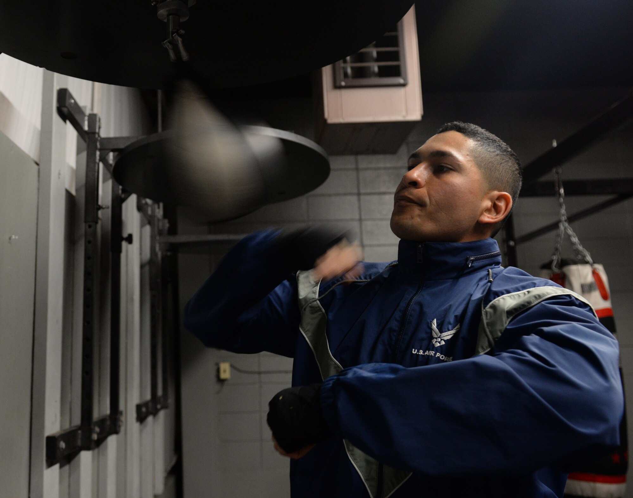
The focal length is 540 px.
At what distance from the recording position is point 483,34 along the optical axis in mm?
3248

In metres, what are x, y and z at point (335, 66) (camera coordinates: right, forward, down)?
(0.09, 2.57, -0.88)

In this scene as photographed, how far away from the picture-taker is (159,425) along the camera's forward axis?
118 inches

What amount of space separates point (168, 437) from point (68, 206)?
2.19 m

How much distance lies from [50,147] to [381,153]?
2.24m

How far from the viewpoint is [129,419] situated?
2176 millimetres

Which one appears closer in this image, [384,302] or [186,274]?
[384,302]

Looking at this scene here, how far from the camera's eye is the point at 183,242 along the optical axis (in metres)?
2.85

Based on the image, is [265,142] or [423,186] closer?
[265,142]

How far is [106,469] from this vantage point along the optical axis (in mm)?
1798

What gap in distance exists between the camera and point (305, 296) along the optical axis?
1126 mm

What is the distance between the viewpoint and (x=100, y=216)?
1898mm

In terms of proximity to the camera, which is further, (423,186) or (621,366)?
(621,366)

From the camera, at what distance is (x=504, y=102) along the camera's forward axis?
411 cm

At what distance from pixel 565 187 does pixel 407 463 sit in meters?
2.92

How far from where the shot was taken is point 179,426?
3.70 metres

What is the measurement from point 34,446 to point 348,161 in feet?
9.83

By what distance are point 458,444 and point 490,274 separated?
0.41 m

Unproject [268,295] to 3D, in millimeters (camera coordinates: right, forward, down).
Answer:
(-105, 1179, 102)

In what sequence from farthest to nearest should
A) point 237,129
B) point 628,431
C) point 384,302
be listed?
point 628,431 > point 384,302 > point 237,129

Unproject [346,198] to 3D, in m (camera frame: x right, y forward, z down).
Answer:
(0.22, 3.88, -0.36)

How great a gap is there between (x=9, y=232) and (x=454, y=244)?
0.97 m

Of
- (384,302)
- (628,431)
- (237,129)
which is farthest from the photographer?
(628,431)
